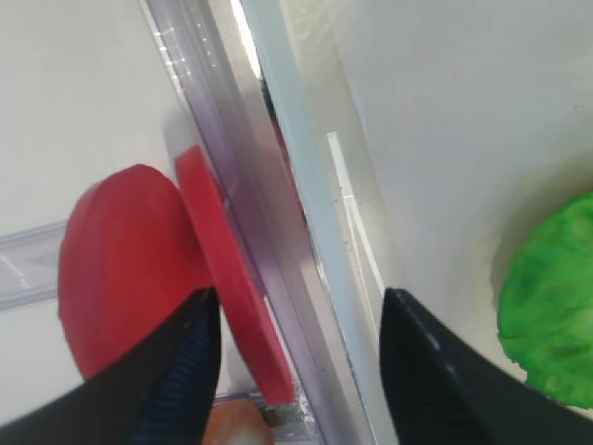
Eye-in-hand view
> From the camera's viewpoint, is the spot at (579,103) closer in than the spot at (56,258)? (Y/N)
Y
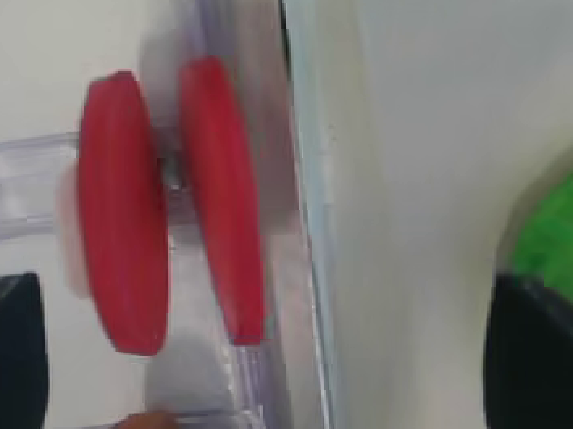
> From the camera's viewpoint, is the spot at (425,42) closer in than the spot at (355,416)? (Y/N)
Y
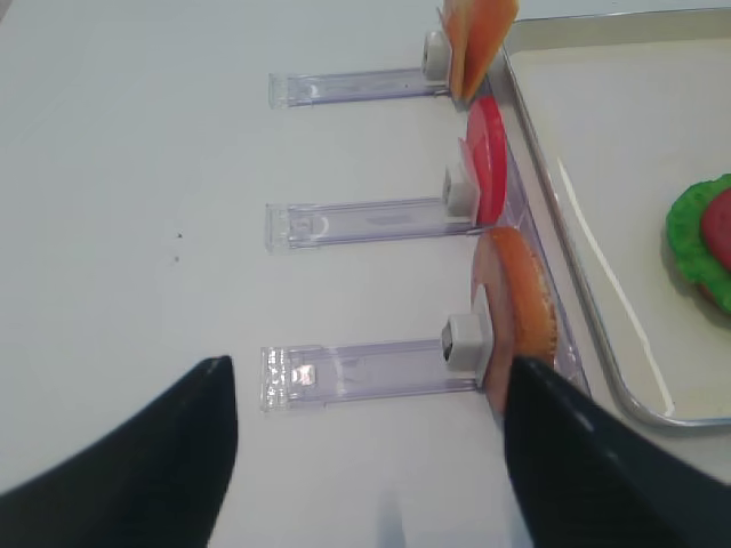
> From the camera's viewpoint, is the spot at (324,284) closer in than the spot at (594,437)? (Y/N)
N
